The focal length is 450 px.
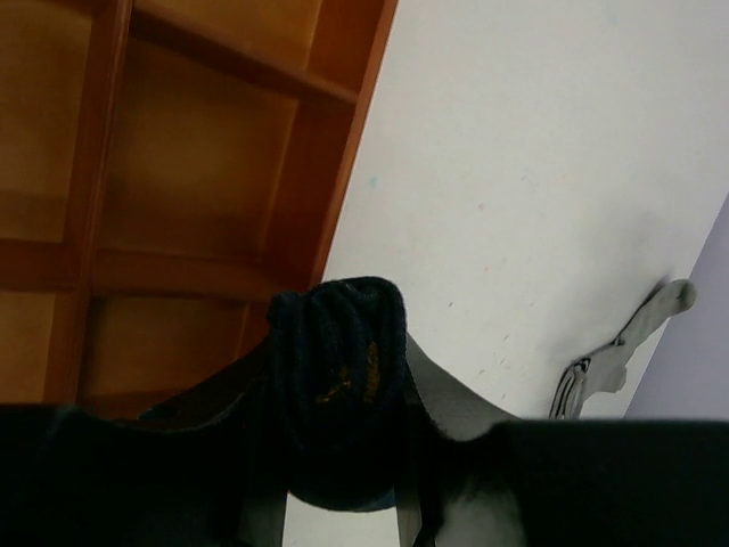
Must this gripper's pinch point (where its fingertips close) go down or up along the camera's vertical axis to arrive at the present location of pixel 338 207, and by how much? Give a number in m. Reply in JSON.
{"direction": "up", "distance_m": 0.046}

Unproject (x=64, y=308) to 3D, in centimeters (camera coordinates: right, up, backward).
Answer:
(-10.6, -1.1, -15.6)

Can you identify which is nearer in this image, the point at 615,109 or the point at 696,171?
the point at 615,109

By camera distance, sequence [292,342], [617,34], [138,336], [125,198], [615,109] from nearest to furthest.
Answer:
[292,342] < [125,198] < [138,336] < [617,34] < [615,109]

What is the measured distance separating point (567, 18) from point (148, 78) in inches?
11.06

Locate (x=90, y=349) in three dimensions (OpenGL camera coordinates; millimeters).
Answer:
(-116, -31, -187)

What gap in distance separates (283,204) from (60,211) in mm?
89

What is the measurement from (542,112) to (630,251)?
28.9 cm

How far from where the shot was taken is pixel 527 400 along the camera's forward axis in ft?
1.631

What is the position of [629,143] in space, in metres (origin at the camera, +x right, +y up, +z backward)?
(0.257, 0.129, -0.426)

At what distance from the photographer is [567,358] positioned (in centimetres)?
52.4

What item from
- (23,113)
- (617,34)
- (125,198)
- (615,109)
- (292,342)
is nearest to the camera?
(292,342)

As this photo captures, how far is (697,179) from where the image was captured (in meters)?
0.581

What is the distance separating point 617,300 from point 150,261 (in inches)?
21.99

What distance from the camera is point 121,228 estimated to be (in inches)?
7.03

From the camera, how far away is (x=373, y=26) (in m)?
0.170

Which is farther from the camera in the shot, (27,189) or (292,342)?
(27,189)

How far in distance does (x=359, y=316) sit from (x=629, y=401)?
82.9 cm

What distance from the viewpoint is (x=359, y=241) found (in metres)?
0.262

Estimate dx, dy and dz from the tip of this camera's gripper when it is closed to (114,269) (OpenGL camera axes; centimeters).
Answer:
(-8.4, 2.0, -1.1)

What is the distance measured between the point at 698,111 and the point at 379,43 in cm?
51.2

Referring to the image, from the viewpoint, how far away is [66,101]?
0.153 m

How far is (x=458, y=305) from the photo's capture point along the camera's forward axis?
1.142 ft

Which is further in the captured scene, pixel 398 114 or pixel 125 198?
pixel 398 114

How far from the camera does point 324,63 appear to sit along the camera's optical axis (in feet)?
0.631

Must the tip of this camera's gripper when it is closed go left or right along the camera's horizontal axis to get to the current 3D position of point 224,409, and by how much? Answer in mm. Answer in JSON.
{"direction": "left", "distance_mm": 18}

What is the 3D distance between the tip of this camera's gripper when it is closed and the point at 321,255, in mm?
51
